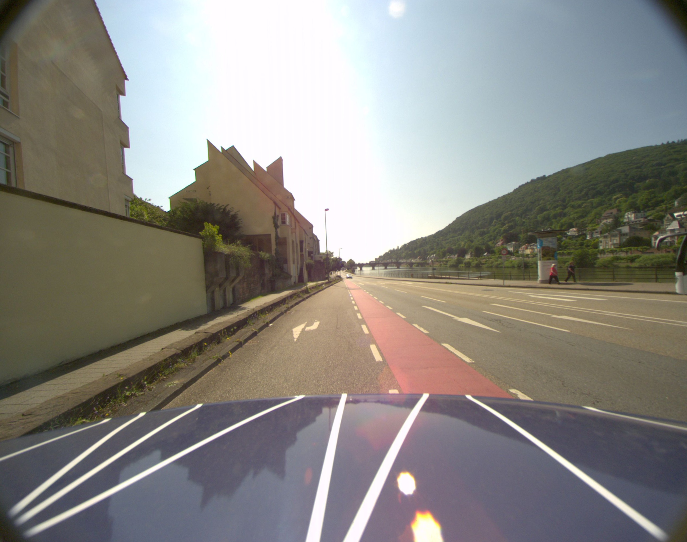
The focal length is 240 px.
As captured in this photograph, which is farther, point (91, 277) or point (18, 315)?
point (91, 277)

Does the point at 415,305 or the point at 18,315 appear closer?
the point at 18,315

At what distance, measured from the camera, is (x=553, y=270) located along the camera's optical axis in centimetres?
1856

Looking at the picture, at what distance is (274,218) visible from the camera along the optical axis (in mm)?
25061

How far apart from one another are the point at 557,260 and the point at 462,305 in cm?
1420

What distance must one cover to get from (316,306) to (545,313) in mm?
9495

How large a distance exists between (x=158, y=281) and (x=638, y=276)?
87.3 ft

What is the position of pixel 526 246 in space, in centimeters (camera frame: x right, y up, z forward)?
(1848, 275, 2458)

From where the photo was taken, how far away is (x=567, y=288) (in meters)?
16.7

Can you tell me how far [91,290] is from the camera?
15.4 feet

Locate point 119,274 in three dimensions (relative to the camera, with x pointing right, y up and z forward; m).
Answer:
(-4.99, -0.02, 5.36)

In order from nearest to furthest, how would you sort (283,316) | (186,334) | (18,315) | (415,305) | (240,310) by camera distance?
(18,315) → (186,334) → (283,316) → (240,310) → (415,305)

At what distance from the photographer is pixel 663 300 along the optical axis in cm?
1117

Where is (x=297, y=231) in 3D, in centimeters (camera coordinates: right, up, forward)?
(-699, 629, 3562)

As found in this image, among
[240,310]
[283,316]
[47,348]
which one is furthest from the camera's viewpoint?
[240,310]

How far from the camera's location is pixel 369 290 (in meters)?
21.2

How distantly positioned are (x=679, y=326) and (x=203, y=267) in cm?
1487

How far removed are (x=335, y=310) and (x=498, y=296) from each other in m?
10.6

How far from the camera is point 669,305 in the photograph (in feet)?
32.6

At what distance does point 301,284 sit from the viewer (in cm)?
2913

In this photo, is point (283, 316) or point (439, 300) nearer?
point (283, 316)

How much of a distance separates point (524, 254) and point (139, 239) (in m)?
29.8

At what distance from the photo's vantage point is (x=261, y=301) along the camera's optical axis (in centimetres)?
1374
